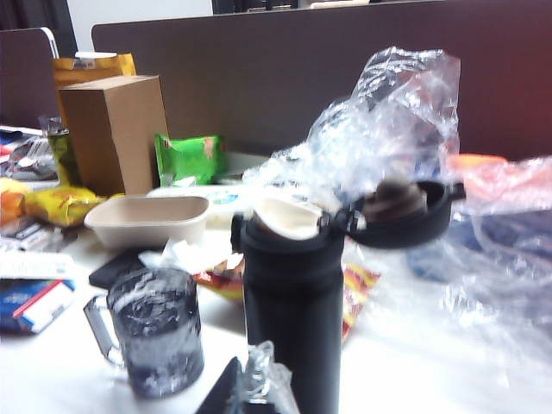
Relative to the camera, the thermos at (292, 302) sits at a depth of 22.4 centimetres.
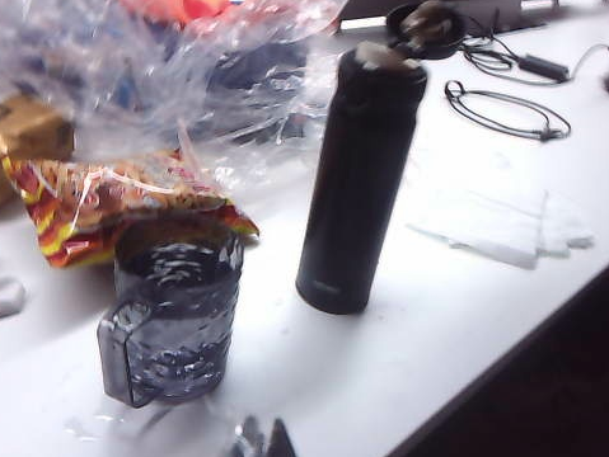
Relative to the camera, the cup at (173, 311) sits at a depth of 32.8 centimetres.
